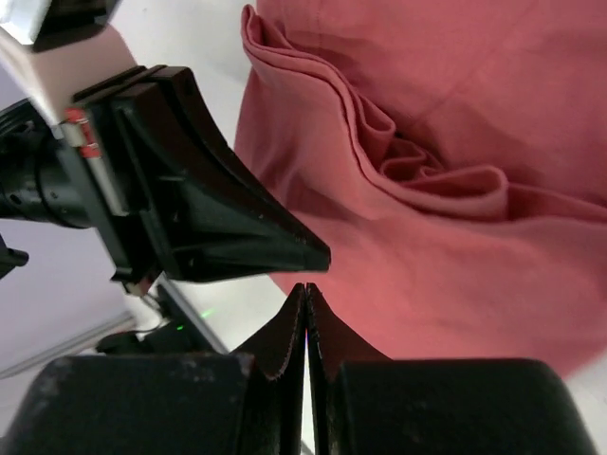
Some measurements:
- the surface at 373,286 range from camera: 23.2 centimetres
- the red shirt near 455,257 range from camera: 18.5 centimetres
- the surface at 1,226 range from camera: 60.8 centimetres
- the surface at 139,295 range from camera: 18.1 centimetres
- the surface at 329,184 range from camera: 21.2 centimetres
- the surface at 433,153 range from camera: 18.1 centimetres
